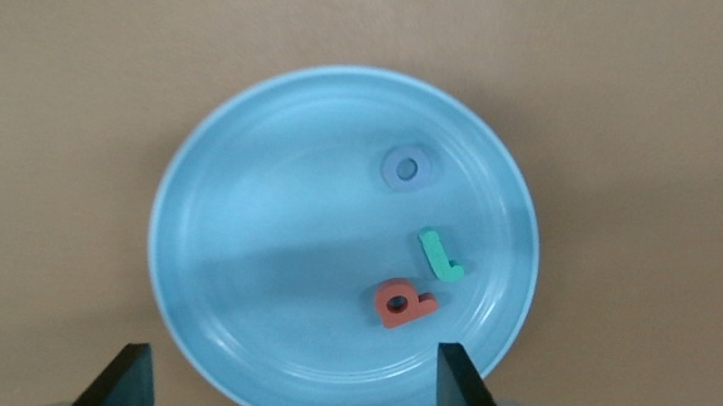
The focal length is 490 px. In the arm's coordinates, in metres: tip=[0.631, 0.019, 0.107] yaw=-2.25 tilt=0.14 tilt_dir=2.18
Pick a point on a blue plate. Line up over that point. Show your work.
Blue plate: pixel (296, 201)
Spot straight below the gripper: (315, 241)
Error right in the picture ≈ -0.010 m
Error up in the picture ≈ 0.023 m
Picture right, in the arm's axes = (cos(yaw), sin(yaw)) = (cos(-2.25), sin(-2.25)) = (-0.628, -0.778)
Picture up, in the arm's axes = (-sin(yaw), cos(yaw)) = (0.778, -0.628)
Move = error right × picture right + error up × picture up = -0.010 × (-0.628, -0.778) + 0.023 × (0.778, -0.628) = (0.024, -0.007) m
Goal = tip + move = (0.631, 0.019) + (0.024, -0.007) = (0.655, 0.012) m
Distance to move = √(0.024² + (-0.007)²) = 0.025 m
Already lined up (within 0.02 m)? 0.025 ≥ 0.02, so no
